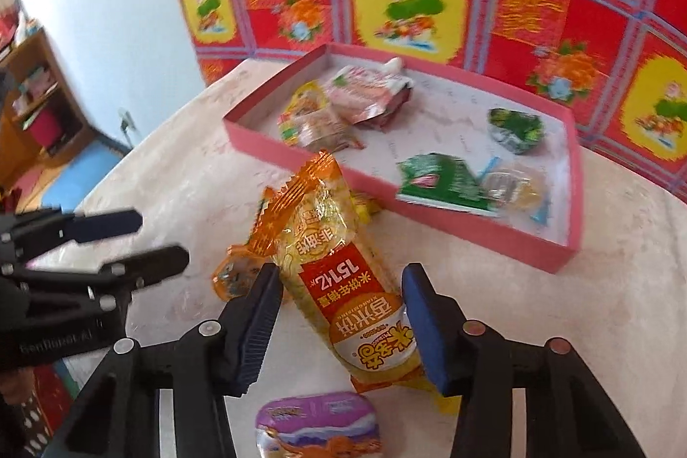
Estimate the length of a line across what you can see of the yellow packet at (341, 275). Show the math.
True span: about 3.7 cm
Endpoints: (293, 300), (378, 257)
Span in the image = sqrt((378 - 293)^2 + (300 - 257)^2) = 95 px
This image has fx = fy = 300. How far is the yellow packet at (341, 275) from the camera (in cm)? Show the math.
Depth = focal length * true span / span in the image = 300 * 3.7 / 95 = 11.7 cm
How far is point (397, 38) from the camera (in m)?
0.279
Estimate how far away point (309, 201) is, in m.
0.120
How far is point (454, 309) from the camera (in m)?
0.084
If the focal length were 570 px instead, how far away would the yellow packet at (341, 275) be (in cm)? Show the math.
Depth = focal length * true span / span in the image = 570 * 3.7 / 95 = 22.2 cm
